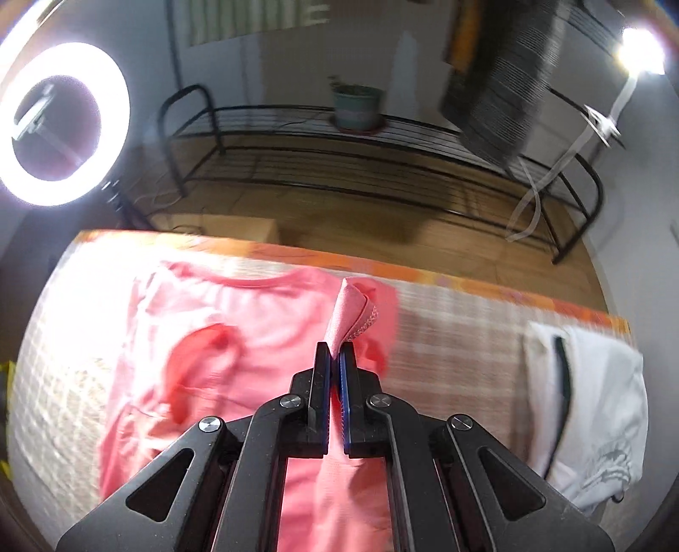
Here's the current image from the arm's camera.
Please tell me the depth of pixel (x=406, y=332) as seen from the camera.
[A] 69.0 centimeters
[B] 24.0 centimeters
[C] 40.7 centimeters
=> B
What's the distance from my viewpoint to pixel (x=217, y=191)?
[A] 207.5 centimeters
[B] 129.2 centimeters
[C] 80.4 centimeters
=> C
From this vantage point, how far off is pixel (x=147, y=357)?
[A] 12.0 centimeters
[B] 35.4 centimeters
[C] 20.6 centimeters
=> C
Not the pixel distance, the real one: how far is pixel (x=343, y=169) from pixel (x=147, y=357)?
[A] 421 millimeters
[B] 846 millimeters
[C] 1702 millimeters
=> B
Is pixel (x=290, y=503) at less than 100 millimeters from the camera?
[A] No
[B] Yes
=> A
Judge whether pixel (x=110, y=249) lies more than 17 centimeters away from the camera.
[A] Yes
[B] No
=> A
